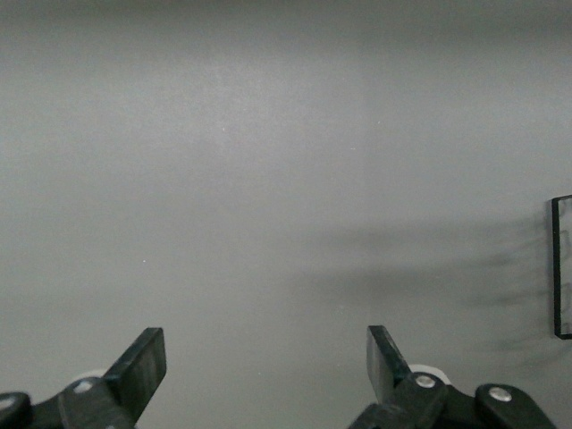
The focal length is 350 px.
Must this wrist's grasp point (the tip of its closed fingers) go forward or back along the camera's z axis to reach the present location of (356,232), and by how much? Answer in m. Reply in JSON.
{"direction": "forward", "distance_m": 0.373}

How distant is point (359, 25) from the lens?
485 millimetres

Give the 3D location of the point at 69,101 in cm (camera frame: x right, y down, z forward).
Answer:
(-33.3, -17.8, 52.1)

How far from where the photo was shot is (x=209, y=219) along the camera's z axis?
0.544m

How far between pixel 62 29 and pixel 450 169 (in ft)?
1.998

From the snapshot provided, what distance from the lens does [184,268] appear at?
22.06 inches

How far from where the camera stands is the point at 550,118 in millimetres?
495

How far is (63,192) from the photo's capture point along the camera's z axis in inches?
21.51

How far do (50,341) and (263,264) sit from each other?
0.399 meters

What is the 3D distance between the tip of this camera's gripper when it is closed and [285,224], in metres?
0.380

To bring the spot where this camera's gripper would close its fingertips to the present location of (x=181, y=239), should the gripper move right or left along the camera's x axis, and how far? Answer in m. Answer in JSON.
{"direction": "left", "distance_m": 0.160}

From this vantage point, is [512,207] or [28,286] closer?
[512,207]

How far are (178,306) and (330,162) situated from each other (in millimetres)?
340

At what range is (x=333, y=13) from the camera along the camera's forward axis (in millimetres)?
484

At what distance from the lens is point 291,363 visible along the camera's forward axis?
581mm

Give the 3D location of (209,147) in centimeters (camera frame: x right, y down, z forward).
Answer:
(-12.0, -10.8, 52.4)

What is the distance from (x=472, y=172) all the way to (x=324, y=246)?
0.809ft

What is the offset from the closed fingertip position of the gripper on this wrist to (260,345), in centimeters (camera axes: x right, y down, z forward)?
(-3.7, 15.0, 41.4)

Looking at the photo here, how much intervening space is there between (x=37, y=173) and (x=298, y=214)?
41.7 centimetres

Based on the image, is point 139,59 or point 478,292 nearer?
point 139,59

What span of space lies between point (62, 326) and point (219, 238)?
32.1cm

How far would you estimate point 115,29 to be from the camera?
500 mm

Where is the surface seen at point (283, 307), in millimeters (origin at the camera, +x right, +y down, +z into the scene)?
(-8, 144, 564)

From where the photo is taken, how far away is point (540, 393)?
1.871ft
